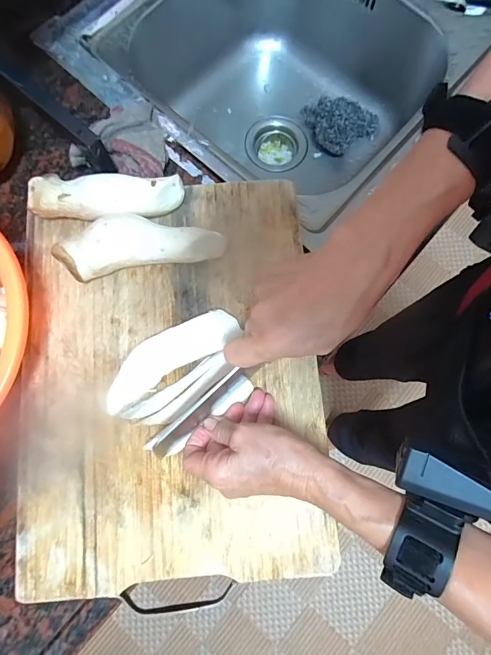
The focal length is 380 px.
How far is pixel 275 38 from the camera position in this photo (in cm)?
67.4

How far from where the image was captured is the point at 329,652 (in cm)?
105.9

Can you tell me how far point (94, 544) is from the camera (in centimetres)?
34.4

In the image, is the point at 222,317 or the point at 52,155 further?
the point at 52,155

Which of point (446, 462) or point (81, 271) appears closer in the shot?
point (446, 462)

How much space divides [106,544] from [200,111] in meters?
0.689

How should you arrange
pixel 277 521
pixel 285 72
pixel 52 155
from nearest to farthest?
pixel 277 521 → pixel 52 155 → pixel 285 72

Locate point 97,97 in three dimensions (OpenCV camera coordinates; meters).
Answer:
(-0.178, -0.277, 0.457)

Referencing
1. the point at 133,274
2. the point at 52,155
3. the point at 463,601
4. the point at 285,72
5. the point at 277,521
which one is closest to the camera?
the point at 463,601

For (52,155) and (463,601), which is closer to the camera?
(463,601)

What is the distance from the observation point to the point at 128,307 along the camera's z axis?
0.386 meters

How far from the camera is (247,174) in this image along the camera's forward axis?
459mm

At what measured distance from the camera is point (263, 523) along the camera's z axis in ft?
1.148

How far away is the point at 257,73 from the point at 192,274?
0.548 m

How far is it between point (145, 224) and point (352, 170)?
18.32 inches

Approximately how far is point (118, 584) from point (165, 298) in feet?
0.872

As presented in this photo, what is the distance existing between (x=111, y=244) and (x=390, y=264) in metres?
0.247

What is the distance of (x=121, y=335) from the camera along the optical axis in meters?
0.381

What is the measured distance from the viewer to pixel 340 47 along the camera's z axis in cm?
64.6

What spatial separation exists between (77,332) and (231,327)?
0.512 feet

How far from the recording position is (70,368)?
372 millimetres

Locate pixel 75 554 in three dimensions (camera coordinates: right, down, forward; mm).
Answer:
(-153, 205, 342)

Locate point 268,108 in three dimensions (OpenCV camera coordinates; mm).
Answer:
(46, -444, 771)
